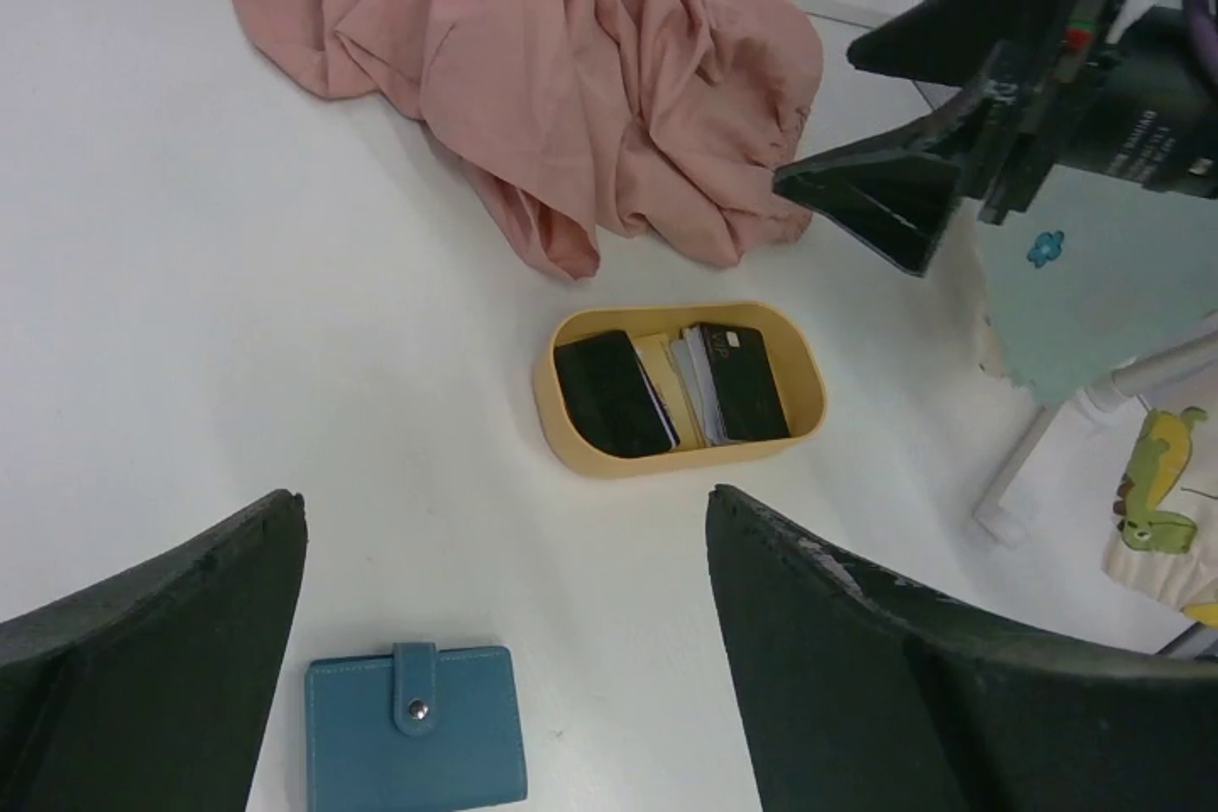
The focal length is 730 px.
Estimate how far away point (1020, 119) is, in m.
0.238
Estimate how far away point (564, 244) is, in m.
0.480
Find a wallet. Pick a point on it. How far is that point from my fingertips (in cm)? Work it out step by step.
Where the fingertips would meet: pixel (503, 500), depth ≈ 14.9 cm
Wallet: pixel (413, 714), depth ≈ 35.0 cm
Forward = object depth − fingertip depth = 35.0 − 14.9 = 20.1 cm
Right of the fingertips ≈ -4.6 cm
Down from the fingertips ≈ 12.8 cm
Total distance = √(forward² + right² + down²) = √(20.1² + (-4.6)² + 12.8²) = 24.3 cm
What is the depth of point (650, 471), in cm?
45.1
